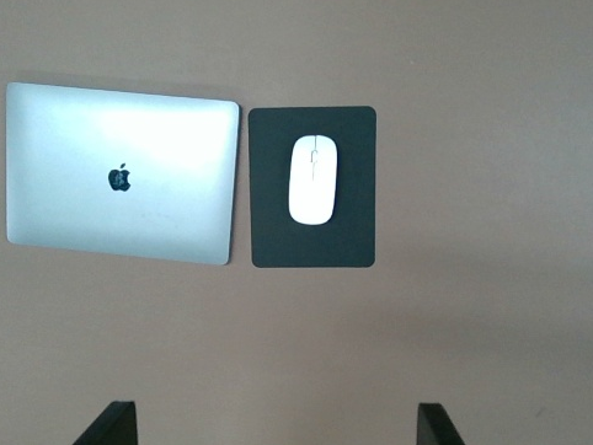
### what depth is the point at column 236, row 175 at
[centimetres] A rough figure will do. Just the number.
63

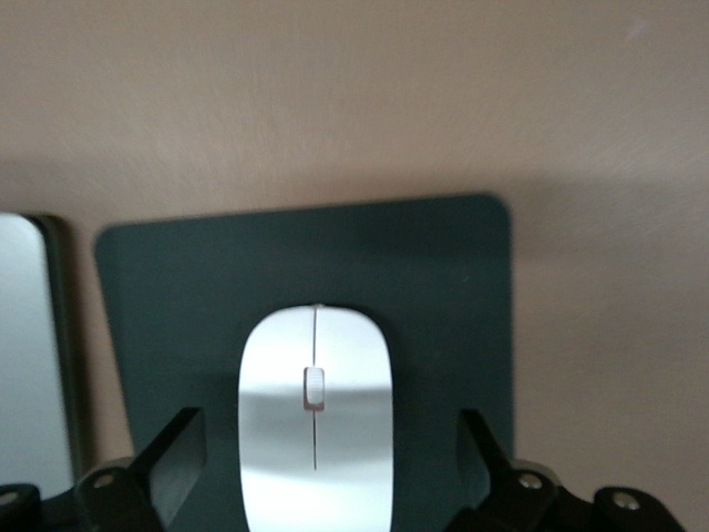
### what depth is the point at column 661, row 267 at
[centimetres] A rough figure will do. Just the number.
17

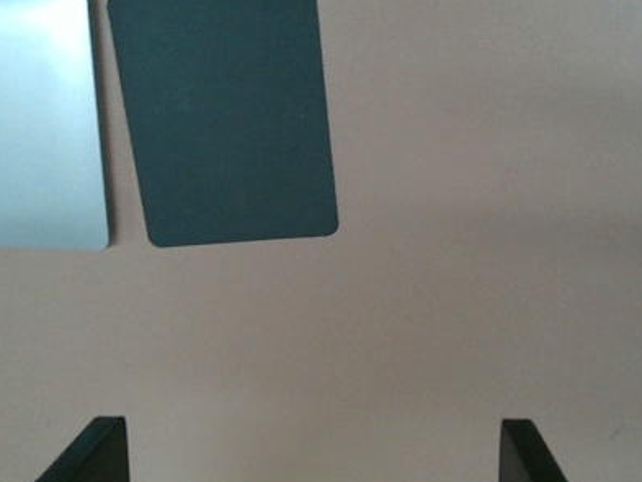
### what depth is the point at column 482, row 366 at
[centimetres] A rough figure will do. Just the number.
56

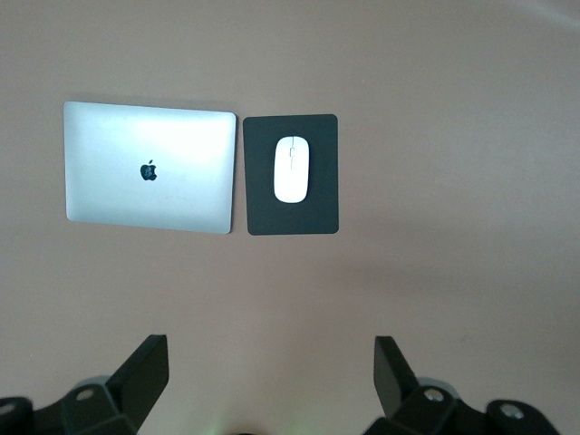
### what depth is the point at column 415, row 21 at
[centimetres] A rough figure will do. Just the number.
58

